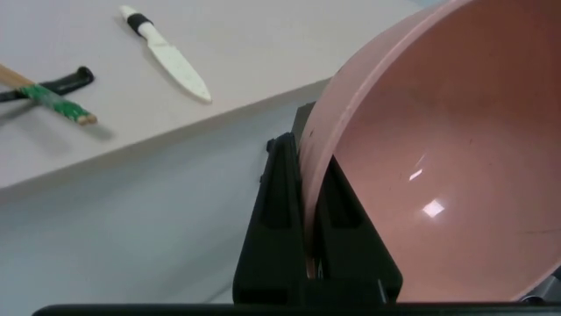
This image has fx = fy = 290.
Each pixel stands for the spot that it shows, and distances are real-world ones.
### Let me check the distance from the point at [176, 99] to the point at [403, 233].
0.253 m

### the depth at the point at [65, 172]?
0.228 m

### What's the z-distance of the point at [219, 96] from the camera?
0.321 m

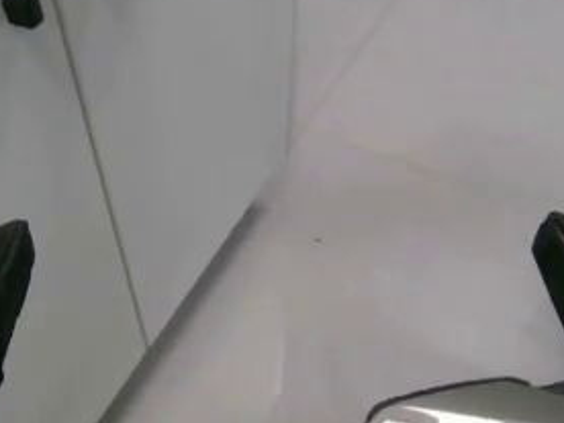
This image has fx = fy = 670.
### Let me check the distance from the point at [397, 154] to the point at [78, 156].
0.733 m

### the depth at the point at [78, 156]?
0.560 m

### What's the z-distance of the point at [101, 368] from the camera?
0.707 m

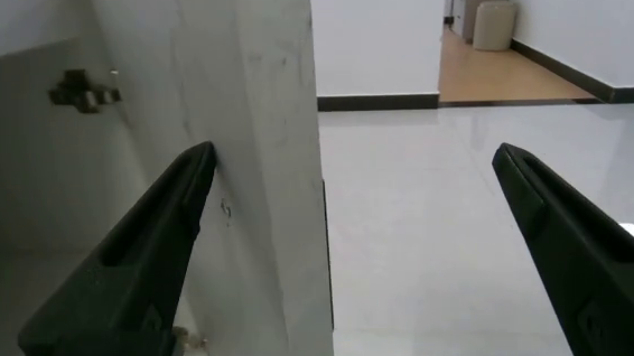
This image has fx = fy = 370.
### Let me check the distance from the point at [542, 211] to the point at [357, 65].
1.787 m

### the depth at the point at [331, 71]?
1.776 m

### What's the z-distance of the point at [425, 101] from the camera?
1.817 m

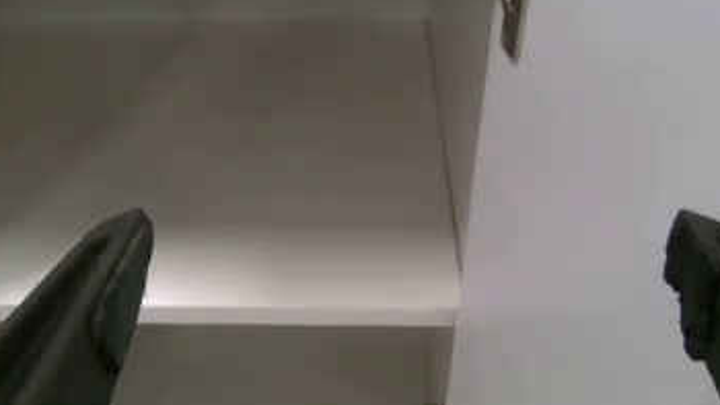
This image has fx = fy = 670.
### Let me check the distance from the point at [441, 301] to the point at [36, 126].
0.407 m

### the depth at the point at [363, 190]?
0.536 m

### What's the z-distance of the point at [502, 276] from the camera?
0.330 m

